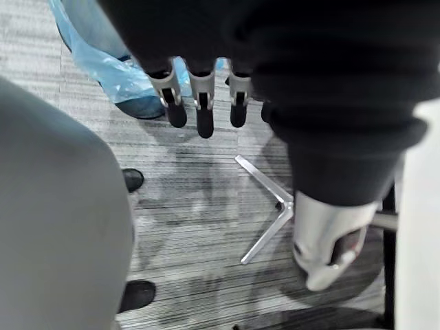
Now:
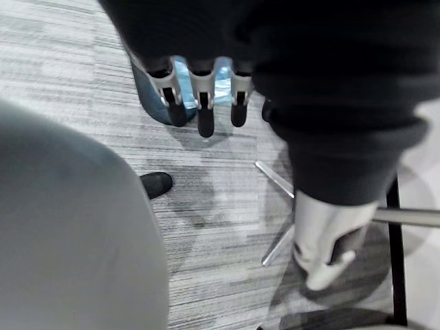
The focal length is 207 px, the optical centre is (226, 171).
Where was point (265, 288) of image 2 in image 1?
[243, 286]
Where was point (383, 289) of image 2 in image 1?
[373, 289]
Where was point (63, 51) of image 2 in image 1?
[29, 45]
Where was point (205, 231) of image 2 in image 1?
[180, 229]
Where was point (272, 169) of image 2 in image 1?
[254, 165]
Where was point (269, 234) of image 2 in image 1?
[249, 231]
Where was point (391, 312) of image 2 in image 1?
[381, 312]
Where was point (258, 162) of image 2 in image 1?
[238, 157]
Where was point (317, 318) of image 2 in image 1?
[298, 317]
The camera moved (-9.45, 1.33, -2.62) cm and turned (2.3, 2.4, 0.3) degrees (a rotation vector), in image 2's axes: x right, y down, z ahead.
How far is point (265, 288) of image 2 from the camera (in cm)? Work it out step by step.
Match in image 1: (243, 286)
Lens distortion: small
Without the rotation = (243, 286) rotated by (-2.3, -2.4, -0.3) degrees = (235, 297)
Disparity in x = 235 − 265 = -30 px
Pixels from centre = 235 − 226 = 9 px
Depth = (focal length × move right − pixels from centre × move ahead) / disparity = (207 × (-9.45) − 9 × (-2.62)) / (-30) = (-1956.15 − (-23.58)) / (-30) = -1932.57 / (-30) = 64.4 cm
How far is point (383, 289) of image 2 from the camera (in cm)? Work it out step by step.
Match in image 1: (373, 289)
Lens distortion: small
Without the rotation = (373, 289) rotated by (-2.3, -2.4, -0.3) degrees = (364, 296)
Disparity in x = 364 − 383 = -19 px
Pixels from centre = 364 − 226 = 138 px
Depth = (focal length × move right − pixels from centre × move ahead) / disparity = (207 × (-9.45) − 138 × (-2.62)) / (-19) = (-1956.15 − (-361.56)) / (-19) = -1594.59 / (-19) = 83.9 cm
